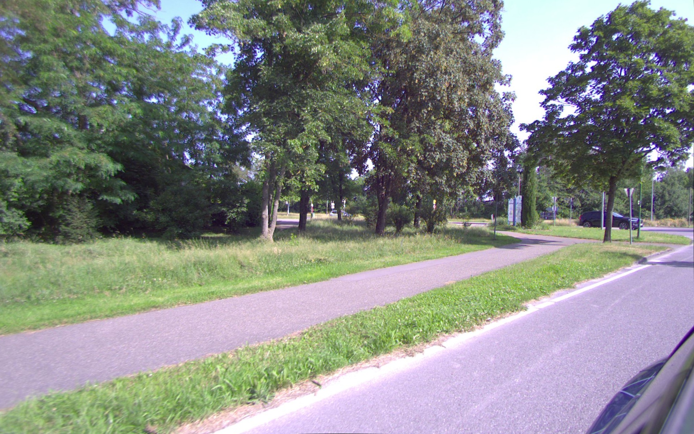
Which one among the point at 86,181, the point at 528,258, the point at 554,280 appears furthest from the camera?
the point at 86,181

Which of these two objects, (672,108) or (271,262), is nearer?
(271,262)

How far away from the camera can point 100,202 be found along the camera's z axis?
15.3 metres

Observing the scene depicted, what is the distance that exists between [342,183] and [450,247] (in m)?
19.8

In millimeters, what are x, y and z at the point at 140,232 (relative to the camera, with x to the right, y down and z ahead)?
(-10878, 1002, 19341)

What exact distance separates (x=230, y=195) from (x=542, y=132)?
16.4m

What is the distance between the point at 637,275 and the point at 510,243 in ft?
26.1

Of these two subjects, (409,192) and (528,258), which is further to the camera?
(409,192)

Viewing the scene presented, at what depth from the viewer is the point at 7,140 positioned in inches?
507

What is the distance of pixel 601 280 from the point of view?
8278mm

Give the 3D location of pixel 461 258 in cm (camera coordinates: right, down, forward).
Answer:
(396, 145, 1197)

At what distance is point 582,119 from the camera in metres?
15.2

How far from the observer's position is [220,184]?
19.9 meters

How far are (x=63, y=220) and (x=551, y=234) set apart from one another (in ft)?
89.0

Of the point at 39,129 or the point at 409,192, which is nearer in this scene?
the point at 39,129

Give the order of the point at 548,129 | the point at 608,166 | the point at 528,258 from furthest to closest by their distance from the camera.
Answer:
1. the point at 548,129
2. the point at 608,166
3. the point at 528,258

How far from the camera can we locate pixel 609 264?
1019 centimetres

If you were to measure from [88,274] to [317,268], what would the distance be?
186 inches

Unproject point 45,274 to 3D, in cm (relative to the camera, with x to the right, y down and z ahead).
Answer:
(-525, 105, 633)

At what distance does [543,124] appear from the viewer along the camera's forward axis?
1811 centimetres

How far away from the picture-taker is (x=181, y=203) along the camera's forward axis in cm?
1643

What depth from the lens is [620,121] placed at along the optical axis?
547 inches

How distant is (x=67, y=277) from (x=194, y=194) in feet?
35.3
